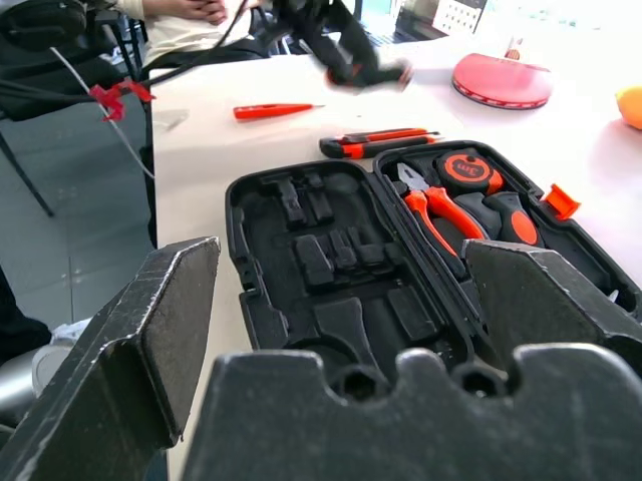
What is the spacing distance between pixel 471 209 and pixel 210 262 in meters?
0.315

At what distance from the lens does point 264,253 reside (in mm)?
330

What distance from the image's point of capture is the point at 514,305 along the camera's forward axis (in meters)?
0.079

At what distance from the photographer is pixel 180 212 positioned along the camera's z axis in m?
0.376

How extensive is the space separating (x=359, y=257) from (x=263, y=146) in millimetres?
204

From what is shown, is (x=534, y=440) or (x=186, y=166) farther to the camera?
(x=186, y=166)

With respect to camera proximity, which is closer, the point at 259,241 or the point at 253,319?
the point at 253,319

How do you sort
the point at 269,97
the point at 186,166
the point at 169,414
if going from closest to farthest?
the point at 169,414 < the point at 186,166 < the point at 269,97

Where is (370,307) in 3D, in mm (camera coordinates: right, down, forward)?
(40, 51, 291)

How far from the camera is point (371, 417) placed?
0.045m

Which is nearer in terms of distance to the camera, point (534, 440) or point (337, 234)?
point (534, 440)

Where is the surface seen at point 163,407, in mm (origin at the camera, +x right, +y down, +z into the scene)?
(-24, 27, 63)

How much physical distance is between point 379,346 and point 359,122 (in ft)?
1.036

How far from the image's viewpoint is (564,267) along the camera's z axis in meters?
0.071

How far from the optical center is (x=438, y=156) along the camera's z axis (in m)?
0.416

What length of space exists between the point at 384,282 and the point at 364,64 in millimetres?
203

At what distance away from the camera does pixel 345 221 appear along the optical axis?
0.352 metres

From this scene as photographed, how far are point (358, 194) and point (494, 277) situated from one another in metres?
0.292

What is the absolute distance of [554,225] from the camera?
1.115 ft

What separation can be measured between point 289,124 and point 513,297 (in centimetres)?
44.2

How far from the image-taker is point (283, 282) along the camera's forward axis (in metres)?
0.307

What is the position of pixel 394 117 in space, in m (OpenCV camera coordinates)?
(0.100, -0.153, 0.509)

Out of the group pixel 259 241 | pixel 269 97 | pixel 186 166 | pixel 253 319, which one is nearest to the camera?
pixel 253 319
